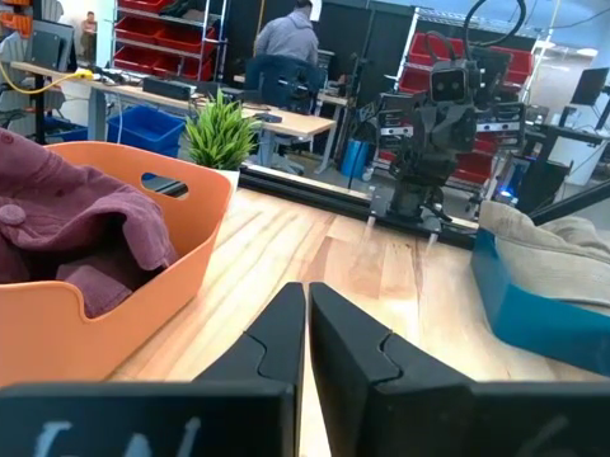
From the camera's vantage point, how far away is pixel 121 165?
16.69 inches

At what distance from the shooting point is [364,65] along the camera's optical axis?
14.459ft

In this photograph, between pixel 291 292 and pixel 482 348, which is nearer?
pixel 291 292

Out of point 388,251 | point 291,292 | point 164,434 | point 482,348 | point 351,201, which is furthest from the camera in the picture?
point 351,201

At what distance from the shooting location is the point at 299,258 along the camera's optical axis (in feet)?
1.805

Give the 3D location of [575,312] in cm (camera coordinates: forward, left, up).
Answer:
(43.7, -27.2, -8.6)

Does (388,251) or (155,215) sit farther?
(388,251)

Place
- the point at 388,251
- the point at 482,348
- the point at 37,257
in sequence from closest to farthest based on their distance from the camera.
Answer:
the point at 37,257, the point at 482,348, the point at 388,251

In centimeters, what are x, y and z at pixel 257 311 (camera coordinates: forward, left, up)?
(41.3, 4.9, -8.4)

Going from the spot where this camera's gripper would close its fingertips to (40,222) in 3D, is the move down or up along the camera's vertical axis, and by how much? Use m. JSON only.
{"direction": "up", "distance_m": 0.024}

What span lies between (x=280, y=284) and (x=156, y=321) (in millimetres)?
171

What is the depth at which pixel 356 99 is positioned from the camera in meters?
4.316

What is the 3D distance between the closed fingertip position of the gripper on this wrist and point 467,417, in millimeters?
74

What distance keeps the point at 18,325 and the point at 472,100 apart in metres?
0.555

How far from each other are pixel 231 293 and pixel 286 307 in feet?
1.164

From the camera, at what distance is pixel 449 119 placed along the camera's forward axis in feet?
1.793

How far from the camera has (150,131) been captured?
3412 mm

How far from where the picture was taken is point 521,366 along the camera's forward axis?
435 mm

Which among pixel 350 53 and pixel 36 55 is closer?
pixel 36 55

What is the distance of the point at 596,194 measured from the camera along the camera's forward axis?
65.8 cm

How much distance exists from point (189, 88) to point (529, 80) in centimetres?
321.1

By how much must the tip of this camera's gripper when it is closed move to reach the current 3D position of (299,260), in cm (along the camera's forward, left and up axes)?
(43.6, 1.0, -2.3)

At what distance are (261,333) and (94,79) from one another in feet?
8.793

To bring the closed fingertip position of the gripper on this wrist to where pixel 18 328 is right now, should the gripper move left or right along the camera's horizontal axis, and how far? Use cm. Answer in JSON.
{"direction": "left", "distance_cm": 14.3}

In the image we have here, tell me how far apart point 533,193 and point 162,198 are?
407.8 cm

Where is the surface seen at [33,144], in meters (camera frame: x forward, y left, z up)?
(0.294, 0.205, 0.064)

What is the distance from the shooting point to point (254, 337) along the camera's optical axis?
0.241 ft
